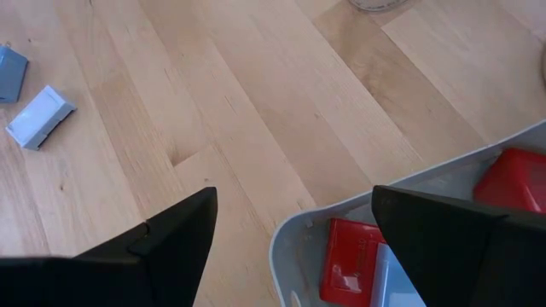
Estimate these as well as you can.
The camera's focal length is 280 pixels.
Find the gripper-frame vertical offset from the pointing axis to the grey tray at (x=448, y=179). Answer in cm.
For the arm to point straight at the grey tray at (x=448, y=179), its up/down shift in the gripper's own frame is 4.0 centimetres down.
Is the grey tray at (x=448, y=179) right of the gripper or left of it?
My answer: right.
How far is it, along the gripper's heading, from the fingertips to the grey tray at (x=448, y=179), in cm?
9.8 centimetres from the fingertips.
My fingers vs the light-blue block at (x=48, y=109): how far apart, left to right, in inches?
Approximately 9.5 inches to the left.
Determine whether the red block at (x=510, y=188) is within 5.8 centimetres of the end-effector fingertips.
No
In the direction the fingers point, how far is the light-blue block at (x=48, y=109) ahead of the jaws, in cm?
Around 18.3 centimetres to go.
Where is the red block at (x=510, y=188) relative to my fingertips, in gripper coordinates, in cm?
Move 13.3 centimetres to the right, 2.3 centimetres down and 5.1 centimetres forward.
